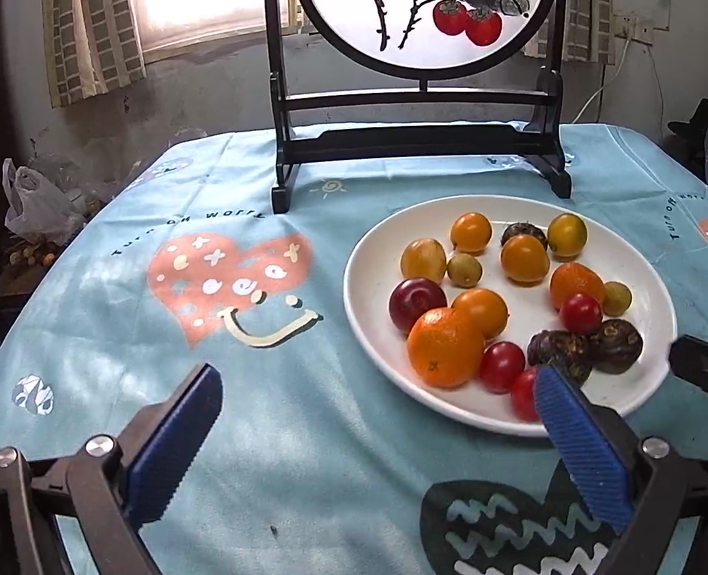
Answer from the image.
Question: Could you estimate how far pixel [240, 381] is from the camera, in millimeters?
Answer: ~253 millimeters

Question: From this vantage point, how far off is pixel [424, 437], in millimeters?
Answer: ~217 millimeters

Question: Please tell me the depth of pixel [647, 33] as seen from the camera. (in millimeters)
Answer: ~774 millimeters

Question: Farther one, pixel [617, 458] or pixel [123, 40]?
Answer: pixel [123, 40]

